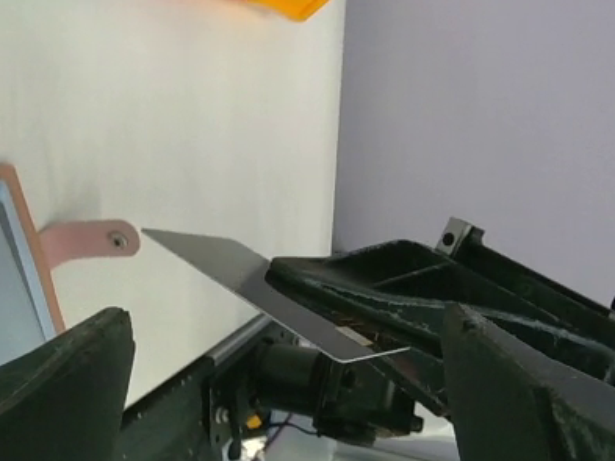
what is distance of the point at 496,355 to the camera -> around 10.8 centimetres
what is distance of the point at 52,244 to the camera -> around 30.7 centimetres
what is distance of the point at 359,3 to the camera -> around 77.5 centimetres
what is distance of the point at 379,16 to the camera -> around 77.1 centimetres
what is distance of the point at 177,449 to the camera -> around 45.0 centimetres
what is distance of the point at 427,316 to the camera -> around 22.1 centimetres
